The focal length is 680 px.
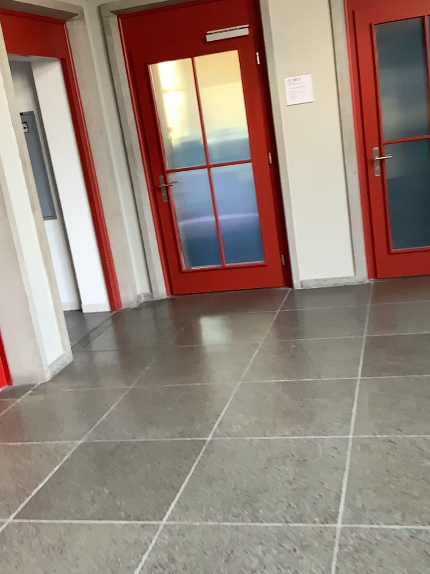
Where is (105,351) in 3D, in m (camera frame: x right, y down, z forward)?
(-0.77, 0.45, 4.83)

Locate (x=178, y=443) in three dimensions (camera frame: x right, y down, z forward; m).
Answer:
(-0.18, 0.76, 3.31)

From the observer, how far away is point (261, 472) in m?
2.93

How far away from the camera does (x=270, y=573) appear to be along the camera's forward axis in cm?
227

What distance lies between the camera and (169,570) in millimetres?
2368

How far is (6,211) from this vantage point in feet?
14.0

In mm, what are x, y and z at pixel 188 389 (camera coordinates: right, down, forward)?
(-155, 597, 3960)

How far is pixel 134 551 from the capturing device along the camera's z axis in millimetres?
2506

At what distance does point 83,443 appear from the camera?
346 centimetres

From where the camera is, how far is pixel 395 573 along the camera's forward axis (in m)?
2.18

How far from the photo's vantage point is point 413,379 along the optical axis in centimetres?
360

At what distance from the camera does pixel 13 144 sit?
4.33 meters

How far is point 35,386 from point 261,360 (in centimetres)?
144

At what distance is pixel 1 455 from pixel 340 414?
1.72 meters
